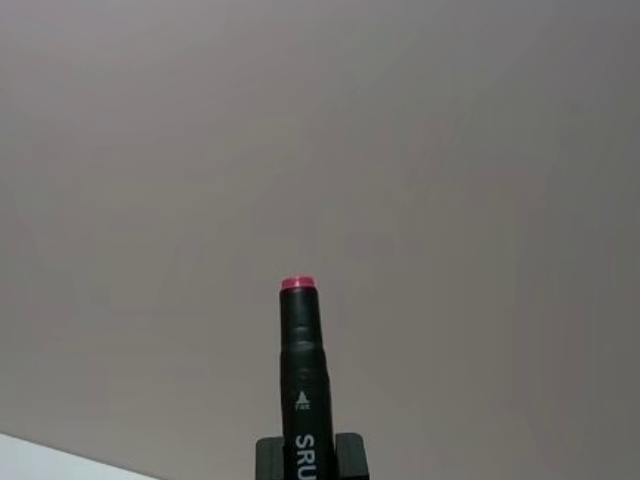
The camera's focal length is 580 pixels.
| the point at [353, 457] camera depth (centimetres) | 15.2 |
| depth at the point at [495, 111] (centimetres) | 40.3 |
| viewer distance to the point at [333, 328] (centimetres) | 48.3 |
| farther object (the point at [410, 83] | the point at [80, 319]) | point at [80, 319] |
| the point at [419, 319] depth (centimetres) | 45.0 |
